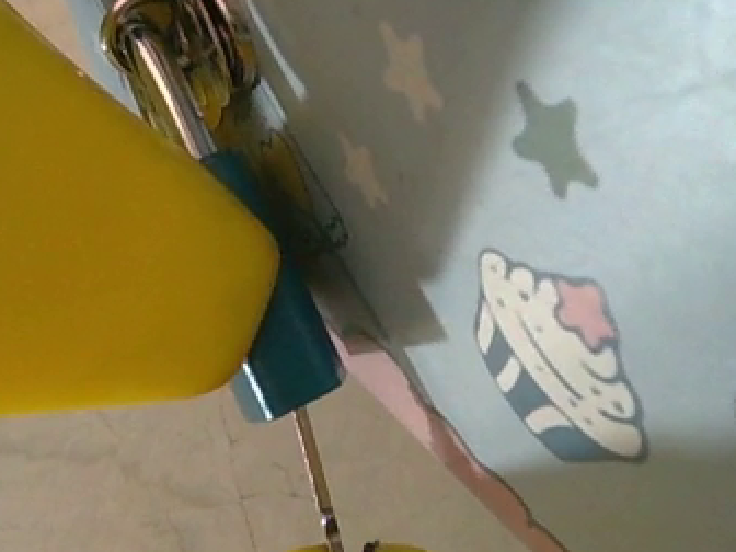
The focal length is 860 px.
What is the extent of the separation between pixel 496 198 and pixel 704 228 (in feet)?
0.056

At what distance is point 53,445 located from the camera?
0.757 feet

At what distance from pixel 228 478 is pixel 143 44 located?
12.4 centimetres

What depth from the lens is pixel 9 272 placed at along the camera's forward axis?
0.060 m

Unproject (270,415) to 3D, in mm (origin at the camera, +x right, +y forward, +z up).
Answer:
(-9, 79, -13)

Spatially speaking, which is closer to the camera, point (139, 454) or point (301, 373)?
point (301, 373)

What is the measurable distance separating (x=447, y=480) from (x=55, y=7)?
341 mm

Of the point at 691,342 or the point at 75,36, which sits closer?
the point at 691,342

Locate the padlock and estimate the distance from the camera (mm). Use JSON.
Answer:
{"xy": [288, 351], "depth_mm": 79}

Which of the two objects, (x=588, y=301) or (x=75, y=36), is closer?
(x=588, y=301)

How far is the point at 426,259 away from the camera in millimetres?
72

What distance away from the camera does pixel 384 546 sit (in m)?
0.089

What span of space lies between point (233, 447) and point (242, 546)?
24mm

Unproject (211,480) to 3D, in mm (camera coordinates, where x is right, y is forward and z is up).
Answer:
(-35, 193, -46)

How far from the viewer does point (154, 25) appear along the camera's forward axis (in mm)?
88

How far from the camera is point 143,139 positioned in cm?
6.5

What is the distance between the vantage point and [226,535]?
182mm

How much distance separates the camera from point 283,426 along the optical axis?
18.9cm

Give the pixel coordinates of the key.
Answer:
(318, 491)
